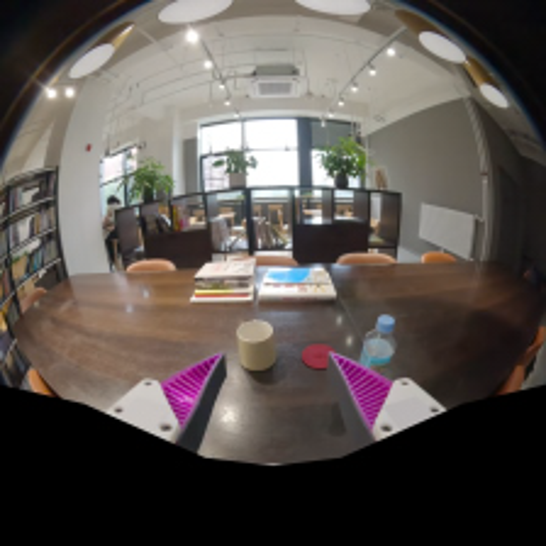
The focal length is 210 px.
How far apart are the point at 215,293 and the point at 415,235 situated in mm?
4476

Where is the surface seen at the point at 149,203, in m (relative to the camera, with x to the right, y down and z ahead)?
(-1.201, -0.668, 1.739)

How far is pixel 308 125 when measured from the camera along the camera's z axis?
5.297 m

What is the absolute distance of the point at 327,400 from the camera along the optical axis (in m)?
0.362

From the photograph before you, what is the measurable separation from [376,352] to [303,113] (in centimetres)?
671.4

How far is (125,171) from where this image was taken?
479.7 cm

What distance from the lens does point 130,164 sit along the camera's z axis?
15.562ft

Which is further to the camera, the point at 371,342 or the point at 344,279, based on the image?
the point at 344,279

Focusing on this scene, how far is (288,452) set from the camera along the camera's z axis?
257 millimetres

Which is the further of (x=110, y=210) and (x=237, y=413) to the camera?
(x=110, y=210)

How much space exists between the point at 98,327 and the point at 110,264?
3.244 metres

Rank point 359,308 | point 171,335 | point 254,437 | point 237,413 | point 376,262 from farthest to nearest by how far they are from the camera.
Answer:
1. point 376,262
2. point 359,308
3. point 171,335
4. point 237,413
5. point 254,437

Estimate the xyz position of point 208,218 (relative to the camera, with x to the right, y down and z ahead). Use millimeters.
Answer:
(-592, -492, 1833)

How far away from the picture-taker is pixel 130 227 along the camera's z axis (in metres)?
2.132

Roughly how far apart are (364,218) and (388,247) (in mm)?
390

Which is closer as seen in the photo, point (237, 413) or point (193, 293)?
point (237, 413)

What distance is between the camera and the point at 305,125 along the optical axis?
208.63 inches

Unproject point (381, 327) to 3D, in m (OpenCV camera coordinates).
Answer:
(0.184, 0.095, 0.323)

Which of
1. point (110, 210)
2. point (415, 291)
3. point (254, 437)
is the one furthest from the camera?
point (110, 210)

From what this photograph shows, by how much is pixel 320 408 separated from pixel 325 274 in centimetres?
62.0

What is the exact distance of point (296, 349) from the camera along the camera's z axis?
521 mm

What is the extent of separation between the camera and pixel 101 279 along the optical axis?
41.66 inches

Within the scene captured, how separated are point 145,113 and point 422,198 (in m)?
7.577
